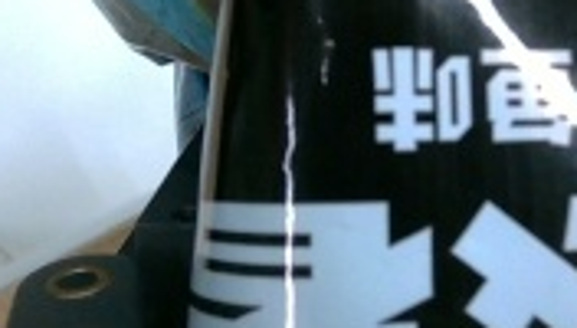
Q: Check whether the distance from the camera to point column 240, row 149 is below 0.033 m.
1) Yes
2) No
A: 2)
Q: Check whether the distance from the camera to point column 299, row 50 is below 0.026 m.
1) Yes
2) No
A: 2)
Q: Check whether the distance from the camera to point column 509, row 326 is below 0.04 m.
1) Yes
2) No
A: 2)
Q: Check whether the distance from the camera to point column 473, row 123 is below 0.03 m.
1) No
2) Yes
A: 1)
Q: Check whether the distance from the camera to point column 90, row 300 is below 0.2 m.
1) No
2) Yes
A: 2)
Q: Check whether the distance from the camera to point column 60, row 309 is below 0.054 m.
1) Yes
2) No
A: 2)
